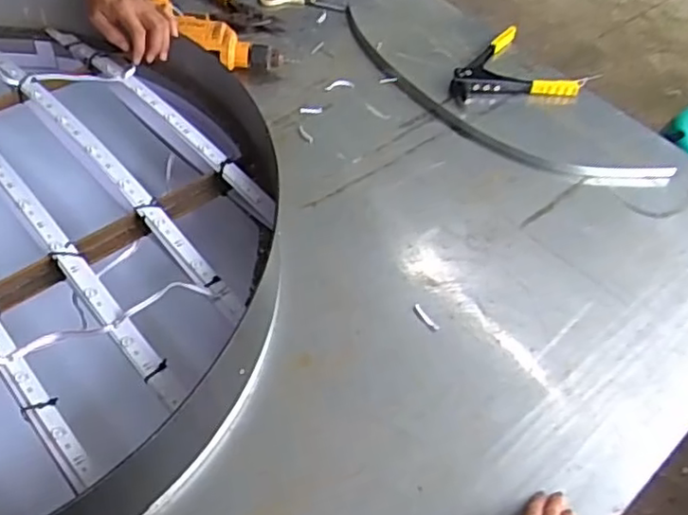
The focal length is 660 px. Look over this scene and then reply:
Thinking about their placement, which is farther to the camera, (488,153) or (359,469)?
(488,153)

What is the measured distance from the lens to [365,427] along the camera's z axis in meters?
0.80

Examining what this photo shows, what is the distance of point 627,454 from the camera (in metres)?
0.79

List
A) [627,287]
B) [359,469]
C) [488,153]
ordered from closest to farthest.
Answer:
[359,469]
[627,287]
[488,153]

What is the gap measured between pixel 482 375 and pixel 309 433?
247mm

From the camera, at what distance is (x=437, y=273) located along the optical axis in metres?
0.96

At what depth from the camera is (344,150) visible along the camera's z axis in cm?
111.9

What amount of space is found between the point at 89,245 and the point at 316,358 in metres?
0.33

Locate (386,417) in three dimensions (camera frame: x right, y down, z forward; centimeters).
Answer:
(5.2, 19.6, 80.9)

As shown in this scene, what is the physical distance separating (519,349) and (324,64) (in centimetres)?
68.1

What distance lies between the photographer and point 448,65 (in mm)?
1308

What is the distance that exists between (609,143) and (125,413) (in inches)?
37.31

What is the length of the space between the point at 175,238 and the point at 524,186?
0.58m

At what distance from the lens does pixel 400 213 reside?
41.79 inches

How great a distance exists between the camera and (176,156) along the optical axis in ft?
3.14

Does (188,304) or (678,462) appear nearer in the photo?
(188,304)

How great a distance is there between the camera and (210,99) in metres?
1.04

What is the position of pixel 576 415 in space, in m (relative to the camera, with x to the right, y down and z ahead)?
(0.298, 0.202, 0.845)

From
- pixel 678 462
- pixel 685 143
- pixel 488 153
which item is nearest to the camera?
pixel 488 153

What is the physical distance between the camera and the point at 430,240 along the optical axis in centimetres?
99.9

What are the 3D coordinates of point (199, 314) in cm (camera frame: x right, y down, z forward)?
(-19.3, 7.6, 87.4)

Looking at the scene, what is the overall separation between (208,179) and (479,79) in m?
0.64

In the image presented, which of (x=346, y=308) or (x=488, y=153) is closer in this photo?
(x=346, y=308)
